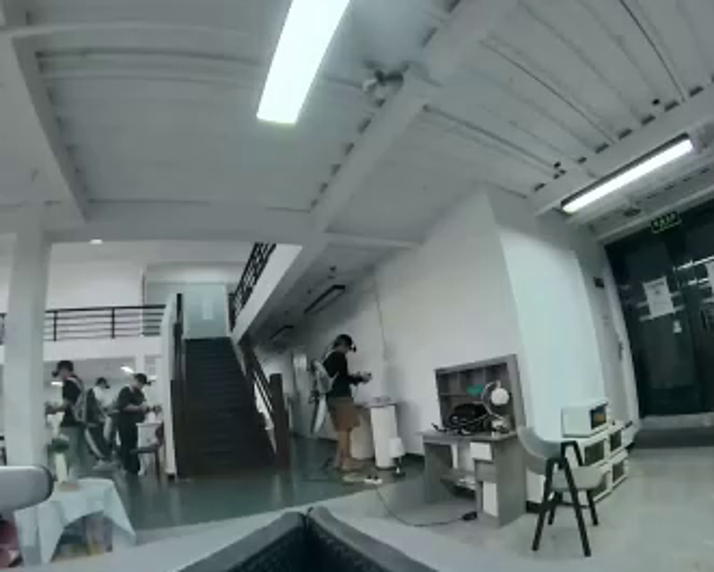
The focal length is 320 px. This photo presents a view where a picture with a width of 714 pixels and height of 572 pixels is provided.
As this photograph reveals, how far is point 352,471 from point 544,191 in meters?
3.907

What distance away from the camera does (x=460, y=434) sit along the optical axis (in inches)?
106.23

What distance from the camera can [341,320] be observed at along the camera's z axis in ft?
18.346

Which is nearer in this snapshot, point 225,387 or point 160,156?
point 160,156

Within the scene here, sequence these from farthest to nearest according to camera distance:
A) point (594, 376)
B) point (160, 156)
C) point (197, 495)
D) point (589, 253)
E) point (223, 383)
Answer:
point (223, 383) → point (589, 253) → point (594, 376) → point (197, 495) → point (160, 156)

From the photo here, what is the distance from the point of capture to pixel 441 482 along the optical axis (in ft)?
9.937

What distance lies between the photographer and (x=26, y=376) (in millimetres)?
1605

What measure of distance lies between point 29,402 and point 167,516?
1.468 m

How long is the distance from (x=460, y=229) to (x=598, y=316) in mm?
2158

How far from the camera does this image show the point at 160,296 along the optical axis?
198.01 inches

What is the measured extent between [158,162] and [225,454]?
414.4 centimetres

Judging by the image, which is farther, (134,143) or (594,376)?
(594,376)

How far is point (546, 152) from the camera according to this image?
2.963 m

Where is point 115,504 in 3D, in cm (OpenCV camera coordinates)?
(-164.6, 147.4, 153.5)

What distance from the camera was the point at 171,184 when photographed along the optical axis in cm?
248.9

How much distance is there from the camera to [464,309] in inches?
132.28

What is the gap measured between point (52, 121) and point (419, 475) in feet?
14.136

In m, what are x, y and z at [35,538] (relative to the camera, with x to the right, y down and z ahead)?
(-1.983, 1.523, 1.029)

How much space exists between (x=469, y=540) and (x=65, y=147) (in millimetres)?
4211

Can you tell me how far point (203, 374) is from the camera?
4665mm

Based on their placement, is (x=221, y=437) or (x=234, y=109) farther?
(x=221, y=437)

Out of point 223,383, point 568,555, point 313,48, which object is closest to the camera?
point 313,48

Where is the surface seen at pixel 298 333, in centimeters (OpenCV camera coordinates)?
(-114.3, 92.9, 632.6)
